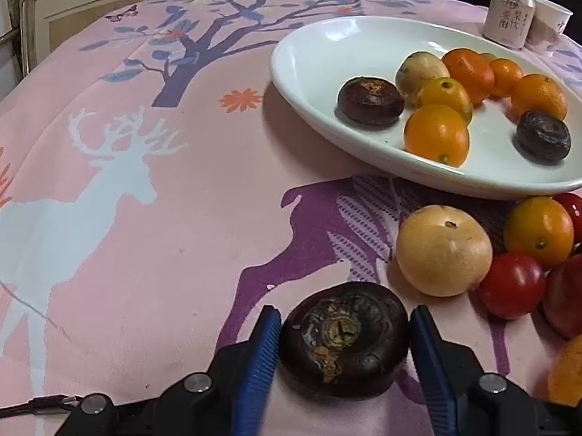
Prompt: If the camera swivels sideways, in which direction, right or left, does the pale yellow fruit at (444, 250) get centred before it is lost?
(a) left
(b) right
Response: b

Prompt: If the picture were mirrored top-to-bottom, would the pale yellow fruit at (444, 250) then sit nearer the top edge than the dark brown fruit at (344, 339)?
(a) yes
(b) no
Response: b

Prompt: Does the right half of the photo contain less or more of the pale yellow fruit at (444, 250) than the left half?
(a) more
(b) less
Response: a

